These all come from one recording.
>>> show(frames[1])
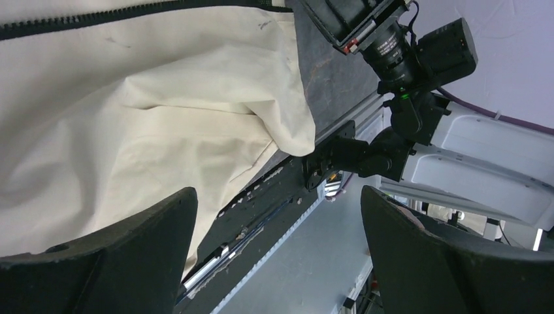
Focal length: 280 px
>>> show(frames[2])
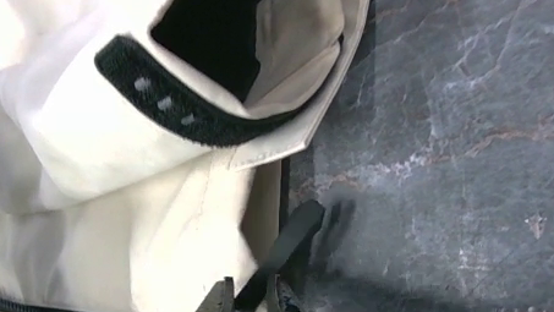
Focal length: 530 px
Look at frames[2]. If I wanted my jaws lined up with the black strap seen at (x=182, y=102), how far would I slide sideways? Left by 1.4 centimetres.
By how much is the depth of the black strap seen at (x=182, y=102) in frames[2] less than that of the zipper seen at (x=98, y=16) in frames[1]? 8.2 centimetres.
